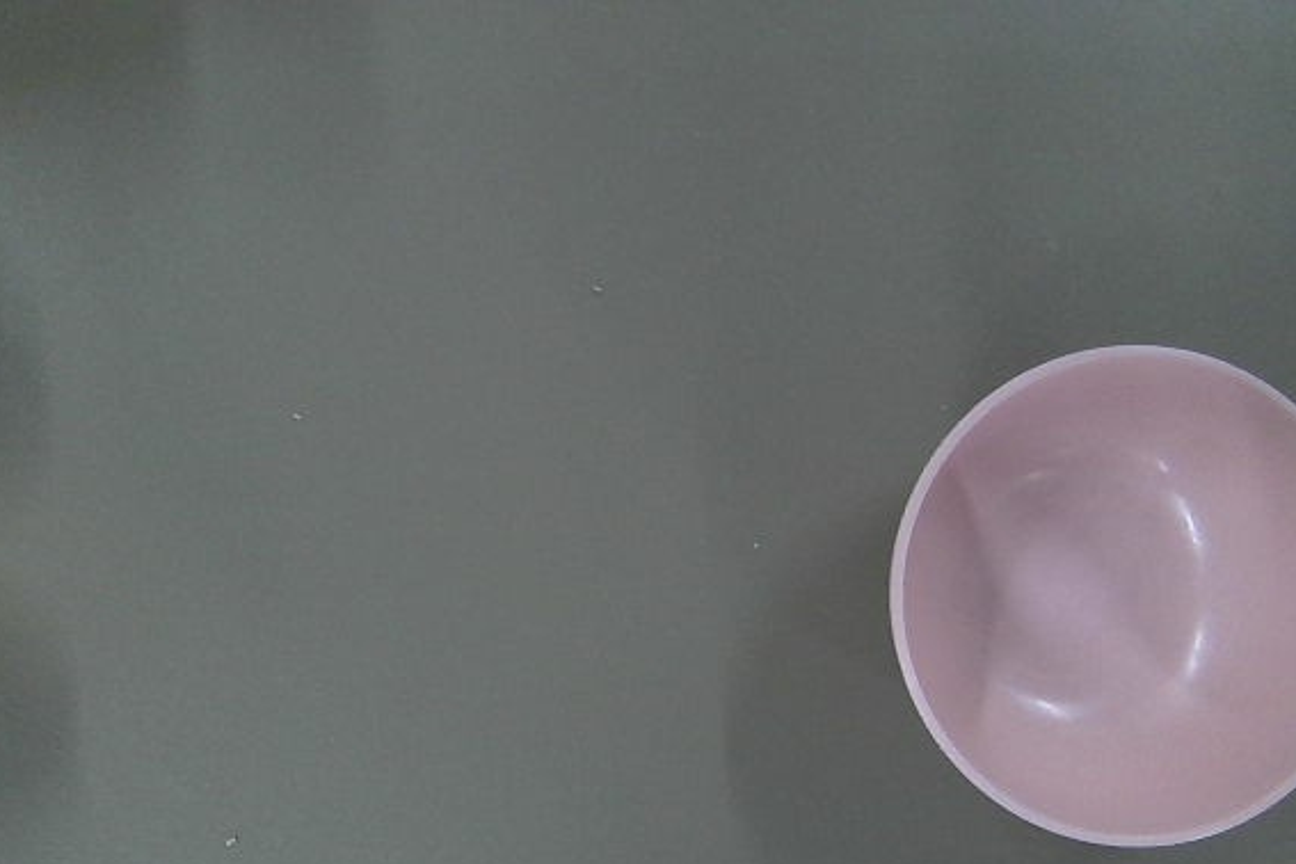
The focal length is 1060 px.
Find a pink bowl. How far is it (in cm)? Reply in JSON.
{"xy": [1134, 581], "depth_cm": 33.1}
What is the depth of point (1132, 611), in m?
0.33
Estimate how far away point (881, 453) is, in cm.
33.5
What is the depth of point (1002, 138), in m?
0.34
